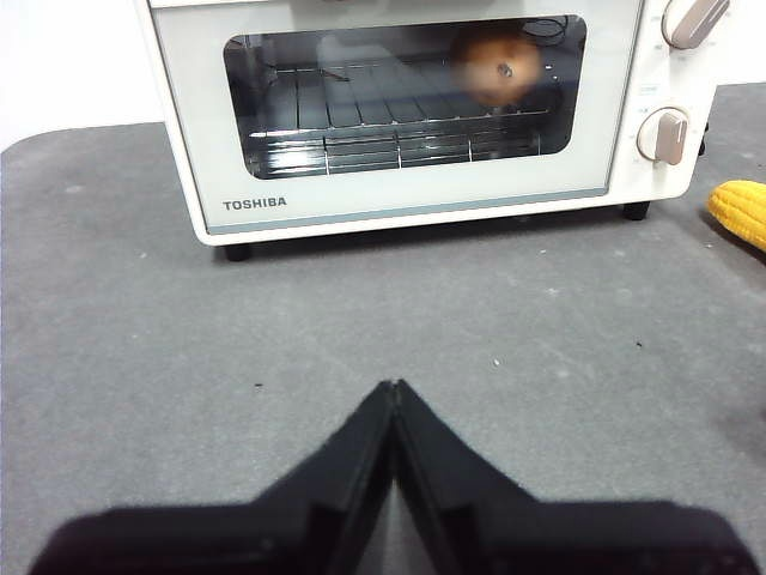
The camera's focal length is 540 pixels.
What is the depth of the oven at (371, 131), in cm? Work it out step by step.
Physical size: about 35.9 cm
Opposite edges: (168, 131), (706, 131)
Size in pixels = 706 - 168 = 538 px
Depth = focal length * physical size / size in pixels = 540 * 35.9 / 538 = 36.0 cm
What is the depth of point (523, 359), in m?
0.31
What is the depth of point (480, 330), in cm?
33.0
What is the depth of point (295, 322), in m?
0.34
